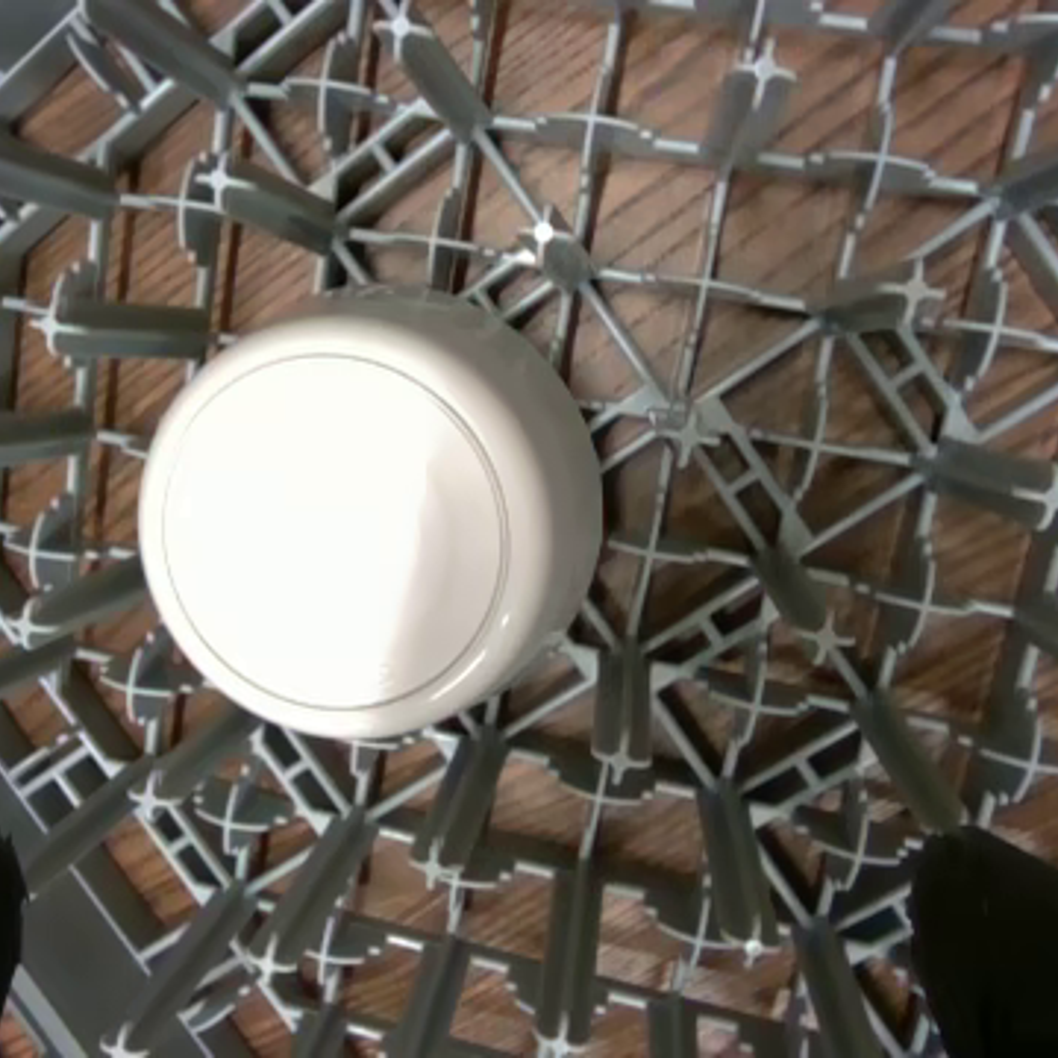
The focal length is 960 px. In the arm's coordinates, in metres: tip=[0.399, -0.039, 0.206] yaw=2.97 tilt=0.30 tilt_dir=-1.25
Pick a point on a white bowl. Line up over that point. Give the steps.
White bowl: at (371, 530)
Spot straight below the gripper: (549, 590)
Offset right in the image: about -0.040 m
Offset up in the image: about 0.014 m
Image right, in the arm's axes = (cos(yaw), sin(yaw)) = (cos(2.97), sin(2.97)) = (-0.985, 0.171)
Image up, in the arm's axes = (-sin(yaw), cos(yaw)) = (-0.171, -0.985)
Move = offset right * image right + offset up * image up = -0.040 * (-0.985, 0.171) + 0.014 * (-0.171, -0.985) = (0.037, -0.021) m
New position = tip + move = (0.399, -0.039) + (0.037, -0.021) = (0.436, -0.060) m
Length of the move = sqrt(0.037^2 + (-0.021)^2) = 0.043 m
Lined up to begin with (within 0.02 m)? 0.043 >= 0.02, so no
